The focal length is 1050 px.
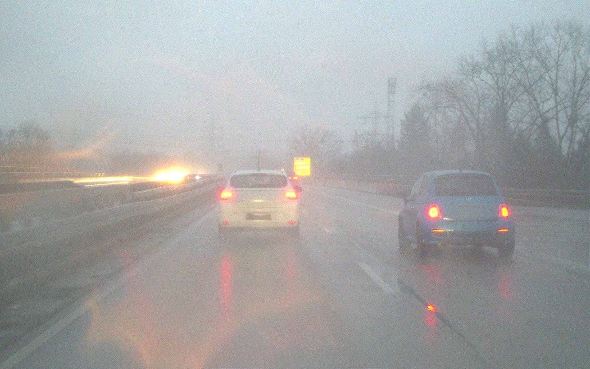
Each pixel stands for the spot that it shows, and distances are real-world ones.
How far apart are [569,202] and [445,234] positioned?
2.02m

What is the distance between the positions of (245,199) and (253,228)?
58cm

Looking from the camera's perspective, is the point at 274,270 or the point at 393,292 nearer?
the point at 393,292

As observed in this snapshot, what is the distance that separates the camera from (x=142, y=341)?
30.3 ft

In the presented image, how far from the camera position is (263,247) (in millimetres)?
20940

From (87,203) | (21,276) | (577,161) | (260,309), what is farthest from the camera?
(260,309)

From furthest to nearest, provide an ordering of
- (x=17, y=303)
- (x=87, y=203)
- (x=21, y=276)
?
(x=87, y=203)
(x=21, y=276)
(x=17, y=303)

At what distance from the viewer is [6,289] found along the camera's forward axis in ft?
40.8

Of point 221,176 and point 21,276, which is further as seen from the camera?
point 221,176

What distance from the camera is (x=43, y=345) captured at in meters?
9.04

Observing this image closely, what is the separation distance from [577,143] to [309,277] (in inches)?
257

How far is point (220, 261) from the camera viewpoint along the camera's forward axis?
21004 mm

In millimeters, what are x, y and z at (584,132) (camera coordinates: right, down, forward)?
(4587, -755, 16541)

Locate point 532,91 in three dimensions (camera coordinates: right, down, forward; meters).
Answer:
(3.77, -1.40, 16.60)

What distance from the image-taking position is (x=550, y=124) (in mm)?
16545

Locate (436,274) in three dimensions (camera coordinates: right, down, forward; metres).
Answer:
(2.23, 1.45, 16.37)

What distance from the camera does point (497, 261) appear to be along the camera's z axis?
16761 mm

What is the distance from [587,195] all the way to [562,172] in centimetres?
53

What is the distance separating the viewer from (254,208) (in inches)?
824

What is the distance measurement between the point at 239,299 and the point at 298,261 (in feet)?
4.54

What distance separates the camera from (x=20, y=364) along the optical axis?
26.6ft

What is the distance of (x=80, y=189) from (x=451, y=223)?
9.12m

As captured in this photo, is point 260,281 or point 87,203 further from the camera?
point 260,281
